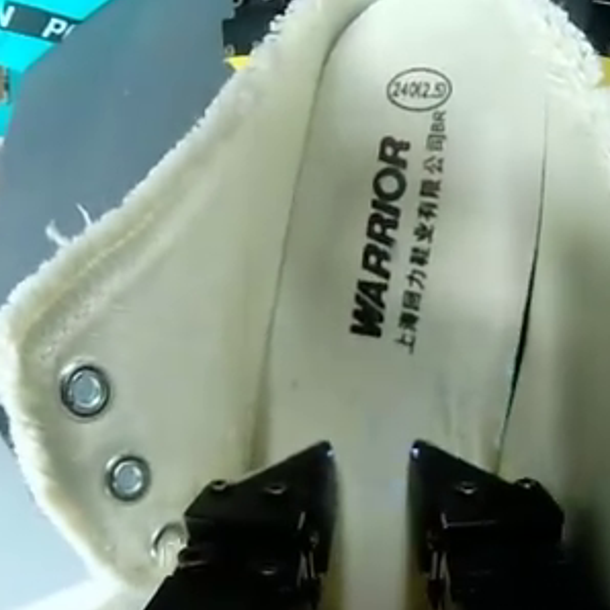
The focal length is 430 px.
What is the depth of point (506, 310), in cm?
9.5
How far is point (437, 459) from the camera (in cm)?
9.6
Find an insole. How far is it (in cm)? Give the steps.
Location: (416, 201)
Edge pixels: (276, 298), (519, 339)
Apparent size = √((519 - 276)² + (339 - 298)²) = 246 px
Real size ≈ 6.2 cm
Depth = focal length · real size / apparent size = 430 · 6.2 / 246 = 10.8 cm
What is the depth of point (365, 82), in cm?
10.2
